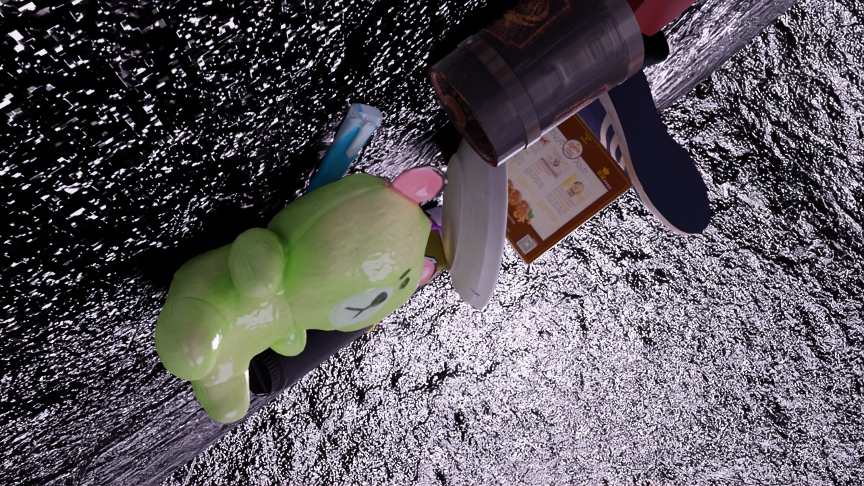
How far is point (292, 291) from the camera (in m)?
0.361
